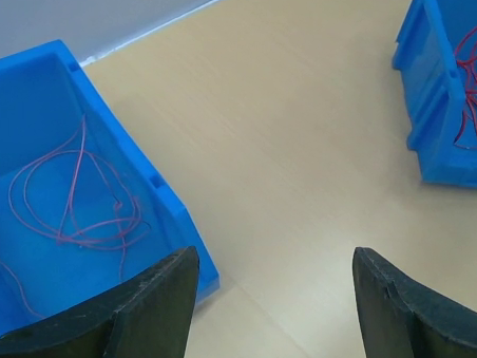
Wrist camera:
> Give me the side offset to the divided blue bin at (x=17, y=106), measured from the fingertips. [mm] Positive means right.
-231
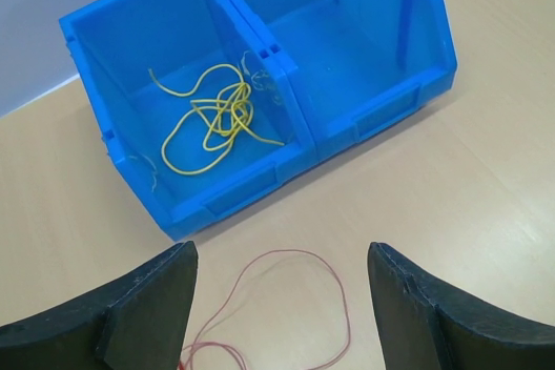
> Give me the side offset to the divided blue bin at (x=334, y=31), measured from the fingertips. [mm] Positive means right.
+52
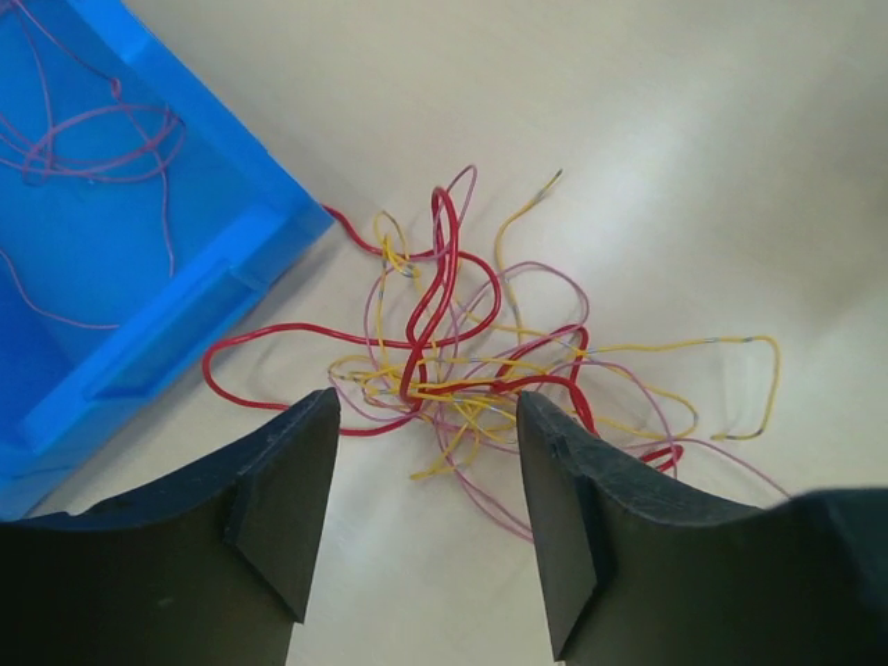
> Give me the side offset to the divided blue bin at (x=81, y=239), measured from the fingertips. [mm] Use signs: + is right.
-173
